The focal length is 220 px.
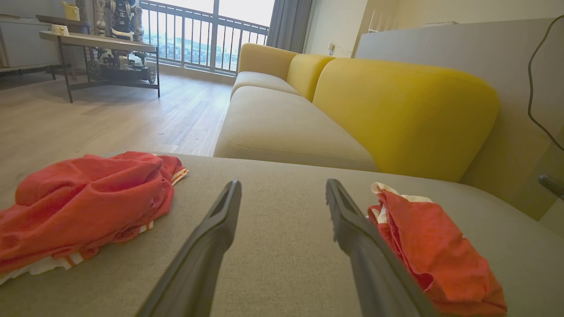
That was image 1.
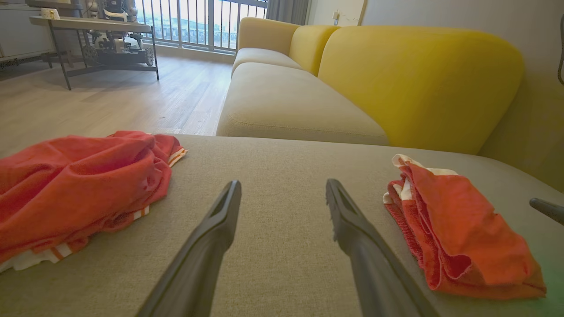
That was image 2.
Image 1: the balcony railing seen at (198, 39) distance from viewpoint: 3.41 metres.
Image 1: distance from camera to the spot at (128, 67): 2.42 metres.
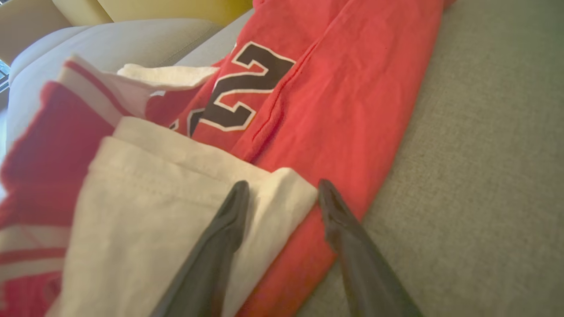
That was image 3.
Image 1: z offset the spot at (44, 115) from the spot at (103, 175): 1.06 metres.
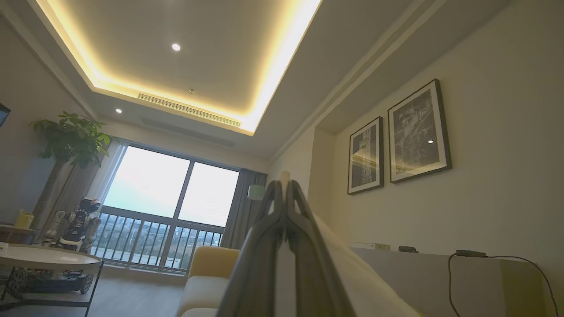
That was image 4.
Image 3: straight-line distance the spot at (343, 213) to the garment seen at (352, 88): 0.08 metres.
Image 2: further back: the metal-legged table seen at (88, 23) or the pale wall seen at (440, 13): The metal-legged table.
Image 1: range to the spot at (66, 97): 1.63 metres.
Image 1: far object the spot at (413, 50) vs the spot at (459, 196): The spot at (413, 50).
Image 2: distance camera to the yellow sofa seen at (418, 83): 0.67 metres.
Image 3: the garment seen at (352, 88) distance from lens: 0.13 metres.
